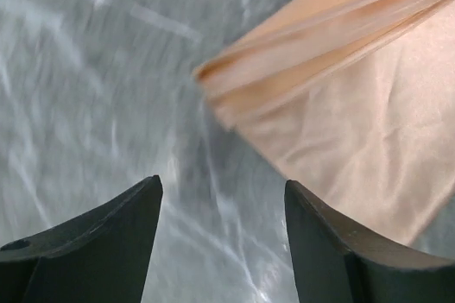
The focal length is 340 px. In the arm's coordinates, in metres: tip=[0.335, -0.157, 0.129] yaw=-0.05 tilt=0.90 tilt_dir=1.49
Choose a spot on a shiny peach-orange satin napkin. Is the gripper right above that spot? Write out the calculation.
Shiny peach-orange satin napkin: pixel (371, 89)
Spot straight below the gripper: (222, 173)
Error right in the image ≈ 0.117 m
Error up in the image ≈ 0.067 m
Image right, in the arm's axes = (cos(yaw), sin(yaw)) = (cos(-0.05), sin(-0.05)) = (0.999, -0.050)
Image up, in the arm's axes = (-sin(yaw), cos(yaw)) = (0.050, 0.999)
Move = error right × image right + error up × image up = 0.117 × (0.999, -0.050) + 0.067 × (0.050, 0.999) = (0.120, 0.061) m
New position = tip + move = (0.335, -0.157) + (0.120, 0.061) = (0.455, -0.096) m
Distance to move = √(0.120² + 0.061²) = 0.135 m
Lined up (within 0.02 m)? 0.135 ≥ 0.02, so no
